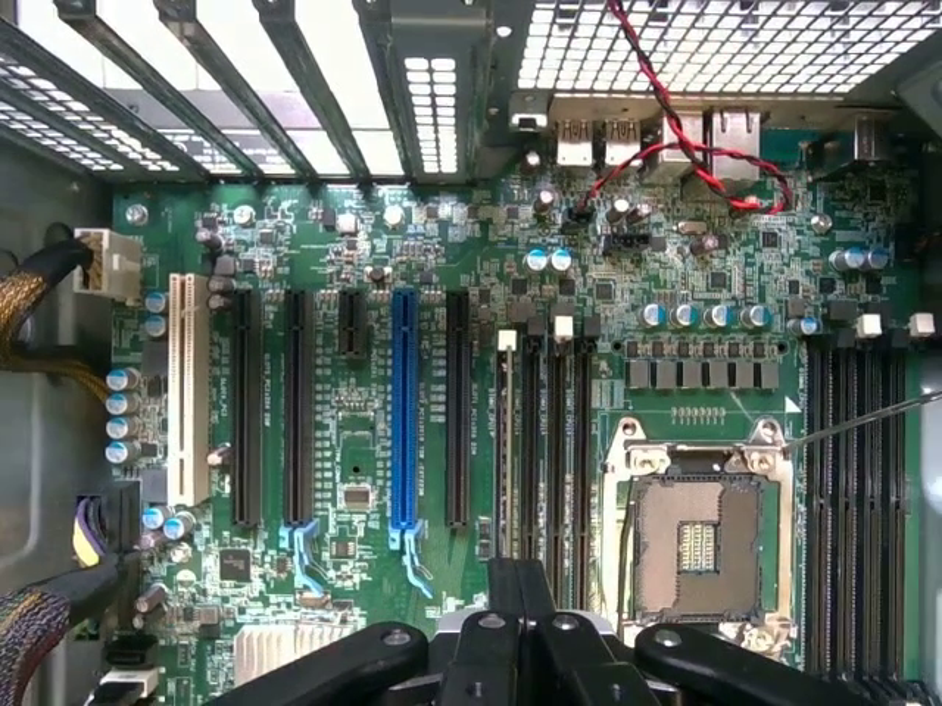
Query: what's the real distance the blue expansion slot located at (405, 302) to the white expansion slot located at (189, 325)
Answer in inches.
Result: The distance is about 3.1 inches.
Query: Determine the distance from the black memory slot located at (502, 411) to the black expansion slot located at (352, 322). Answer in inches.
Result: My estimate is 2.6 inches.
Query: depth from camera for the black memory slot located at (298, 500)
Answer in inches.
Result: That's 8.7 inches.
